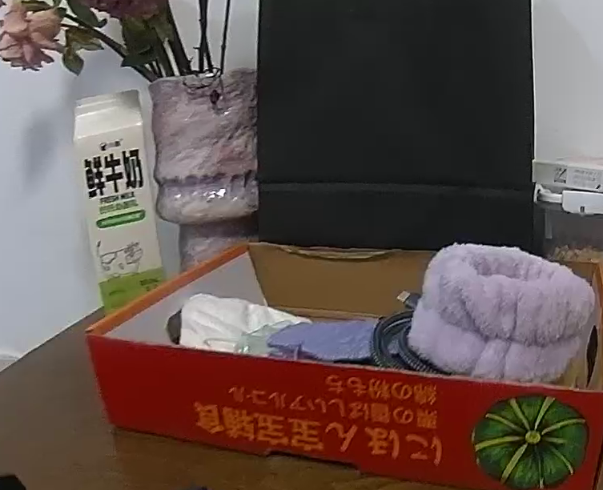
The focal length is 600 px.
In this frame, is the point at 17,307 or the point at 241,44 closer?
the point at 241,44

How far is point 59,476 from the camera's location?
0.341 metres

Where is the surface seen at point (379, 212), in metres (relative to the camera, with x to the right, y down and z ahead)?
(0.068, -0.029, 0.521)

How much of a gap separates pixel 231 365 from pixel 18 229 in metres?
0.687

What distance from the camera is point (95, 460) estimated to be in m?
0.356

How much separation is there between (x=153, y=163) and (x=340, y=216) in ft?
0.676

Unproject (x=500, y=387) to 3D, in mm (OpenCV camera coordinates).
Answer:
(93, 66, 262)

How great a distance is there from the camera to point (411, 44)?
47.7cm

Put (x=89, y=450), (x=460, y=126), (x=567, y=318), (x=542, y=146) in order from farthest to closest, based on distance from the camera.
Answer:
(x=542, y=146)
(x=460, y=126)
(x=89, y=450)
(x=567, y=318)

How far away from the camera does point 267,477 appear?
322 millimetres

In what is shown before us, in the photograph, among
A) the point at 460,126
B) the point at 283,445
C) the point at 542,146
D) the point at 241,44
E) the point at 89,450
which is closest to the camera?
the point at 283,445

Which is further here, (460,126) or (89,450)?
(460,126)

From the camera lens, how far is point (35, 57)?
0.505 meters

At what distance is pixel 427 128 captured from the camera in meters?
0.488

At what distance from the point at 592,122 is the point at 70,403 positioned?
0.538 metres

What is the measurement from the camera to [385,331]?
1.091 ft

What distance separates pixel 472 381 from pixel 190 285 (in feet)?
0.914

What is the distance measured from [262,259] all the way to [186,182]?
0.346ft

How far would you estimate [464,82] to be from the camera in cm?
46.3

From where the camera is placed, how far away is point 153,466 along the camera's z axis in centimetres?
34.3

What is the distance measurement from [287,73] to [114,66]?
0.316 m

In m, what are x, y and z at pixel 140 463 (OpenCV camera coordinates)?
(-0.106, 0.132, 0.348)

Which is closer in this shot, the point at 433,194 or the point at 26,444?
the point at 26,444
